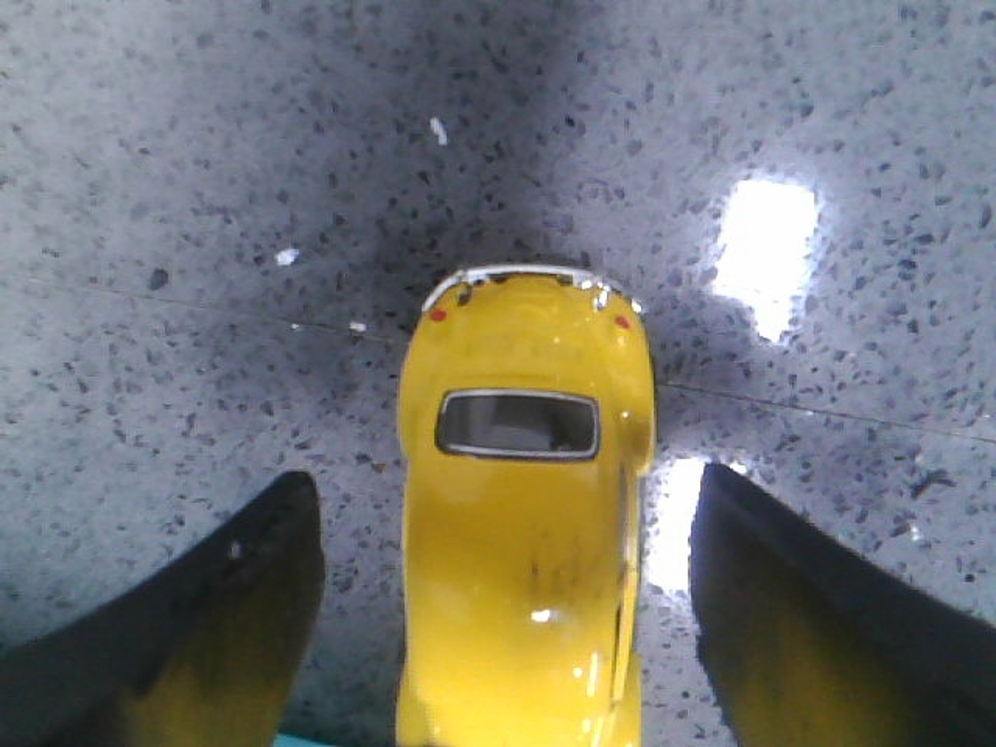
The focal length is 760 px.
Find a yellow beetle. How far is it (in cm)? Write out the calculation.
Location: (526, 396)
Opposite edges: (404, 505), (638, 506)
Size in pixels = √((638 − 404)² + (506 − 505)²) = 234 px
Actual size ≈ 3.8 cm
Depth = focal length × actual size / size in pixels = 760 × 3.8 / 234 = 12.3 cm
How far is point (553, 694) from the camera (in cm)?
11.9
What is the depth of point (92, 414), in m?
0.165
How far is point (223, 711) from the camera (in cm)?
7.8
